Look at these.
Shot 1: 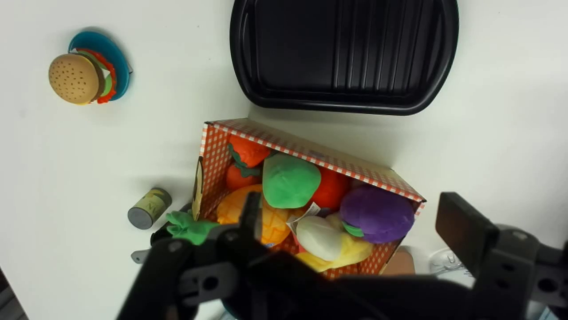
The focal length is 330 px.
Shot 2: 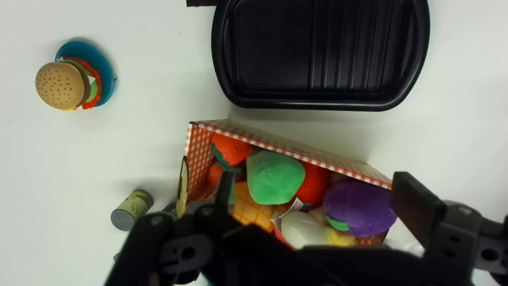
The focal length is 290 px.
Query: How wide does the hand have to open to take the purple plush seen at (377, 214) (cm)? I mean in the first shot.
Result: My estimate is 8 cm.
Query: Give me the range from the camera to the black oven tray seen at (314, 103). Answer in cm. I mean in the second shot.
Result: Looks like 38 cm.
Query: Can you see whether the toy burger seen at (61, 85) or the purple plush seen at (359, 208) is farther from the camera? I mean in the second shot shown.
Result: The toy burger lies farther out.
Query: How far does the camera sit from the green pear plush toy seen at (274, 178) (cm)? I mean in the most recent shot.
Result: It's about 32 cm away.
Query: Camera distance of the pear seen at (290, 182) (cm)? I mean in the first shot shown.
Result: Maybe 35 cm.
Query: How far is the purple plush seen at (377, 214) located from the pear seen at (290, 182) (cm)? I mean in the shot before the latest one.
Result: About 10 cm apart.
